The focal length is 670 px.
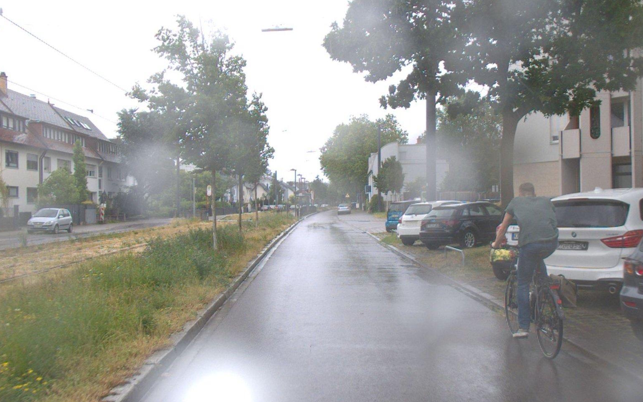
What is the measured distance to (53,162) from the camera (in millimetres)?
62152

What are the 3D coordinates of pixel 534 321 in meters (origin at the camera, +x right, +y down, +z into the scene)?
(2.14, 1.16, 6.78)

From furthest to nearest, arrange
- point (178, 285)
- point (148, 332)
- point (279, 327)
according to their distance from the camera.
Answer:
1. point (178, 285)
2. point (279, 327)
3. point (148, 332)

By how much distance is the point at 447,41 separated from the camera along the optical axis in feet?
53.8

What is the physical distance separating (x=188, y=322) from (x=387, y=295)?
14.5 ft

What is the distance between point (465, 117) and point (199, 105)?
276 inches

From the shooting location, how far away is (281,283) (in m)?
13.0

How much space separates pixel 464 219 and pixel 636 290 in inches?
562

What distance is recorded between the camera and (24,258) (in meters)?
21.1

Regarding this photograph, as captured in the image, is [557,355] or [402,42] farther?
[402,42]

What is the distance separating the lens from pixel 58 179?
52.2 metres

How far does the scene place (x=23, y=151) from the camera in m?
56.1

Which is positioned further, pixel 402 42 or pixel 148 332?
pixel 402 42

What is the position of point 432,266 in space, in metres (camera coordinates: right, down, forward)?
(2.73, 1.54, 16.49)

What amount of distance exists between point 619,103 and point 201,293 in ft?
97.7

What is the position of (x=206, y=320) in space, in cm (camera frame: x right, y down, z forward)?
(-145, 143, 850)

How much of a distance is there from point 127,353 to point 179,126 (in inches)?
435

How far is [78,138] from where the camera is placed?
70.4 meters

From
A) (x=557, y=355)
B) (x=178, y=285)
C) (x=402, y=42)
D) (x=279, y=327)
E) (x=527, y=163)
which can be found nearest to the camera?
(x=557, y=355)

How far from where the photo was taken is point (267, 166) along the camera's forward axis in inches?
1210

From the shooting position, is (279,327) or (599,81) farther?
(599,81)

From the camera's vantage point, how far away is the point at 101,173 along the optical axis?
75711 mm

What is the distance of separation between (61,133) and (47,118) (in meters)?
4.30
